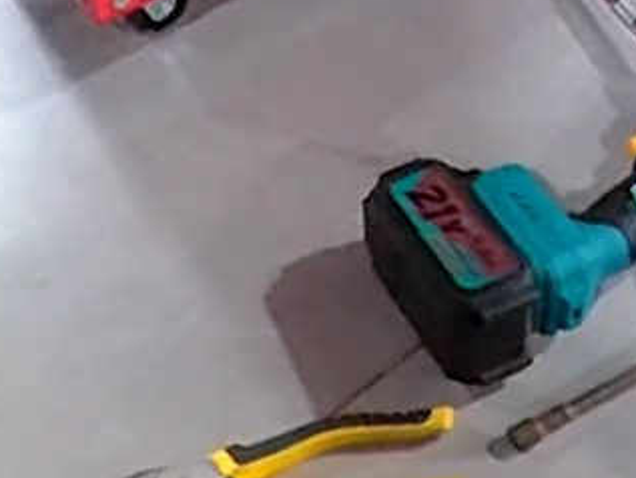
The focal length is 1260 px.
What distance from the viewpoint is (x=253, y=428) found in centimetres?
65.5

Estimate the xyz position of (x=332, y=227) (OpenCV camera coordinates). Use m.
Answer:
(0.008, -0.006, 0.717)

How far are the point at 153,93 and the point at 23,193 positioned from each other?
9.7cm

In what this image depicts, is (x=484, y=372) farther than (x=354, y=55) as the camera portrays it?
No

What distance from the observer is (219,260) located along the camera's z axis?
713 millimetres

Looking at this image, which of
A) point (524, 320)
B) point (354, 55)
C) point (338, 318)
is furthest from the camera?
point (354, 55)

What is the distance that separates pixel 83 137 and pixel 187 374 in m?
0.158

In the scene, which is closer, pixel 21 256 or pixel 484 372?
pixel 484 372

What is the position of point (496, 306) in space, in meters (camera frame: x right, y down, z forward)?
(0.083, 0.031, 0.584)

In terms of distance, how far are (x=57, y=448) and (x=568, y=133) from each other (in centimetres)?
33.2

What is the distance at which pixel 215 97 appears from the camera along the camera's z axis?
0.747 metres

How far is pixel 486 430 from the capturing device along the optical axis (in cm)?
63.5

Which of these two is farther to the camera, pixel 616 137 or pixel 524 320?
pixel 616 137

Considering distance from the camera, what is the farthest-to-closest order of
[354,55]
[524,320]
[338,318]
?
1. [354,55]
2. [338,318]
3. [524,320]

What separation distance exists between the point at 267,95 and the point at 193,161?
0.193 ft

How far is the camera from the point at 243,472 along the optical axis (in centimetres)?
62.1

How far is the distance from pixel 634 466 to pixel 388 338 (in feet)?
0.454

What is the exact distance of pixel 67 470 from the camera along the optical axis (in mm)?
658

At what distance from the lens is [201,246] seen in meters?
0.717

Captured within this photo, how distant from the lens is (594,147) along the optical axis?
2.305ft

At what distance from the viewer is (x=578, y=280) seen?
23.99 inches

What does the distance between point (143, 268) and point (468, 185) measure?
19.8 centimetres

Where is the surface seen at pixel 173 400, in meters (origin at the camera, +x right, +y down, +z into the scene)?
(-0.077, 0.086, 0.671)
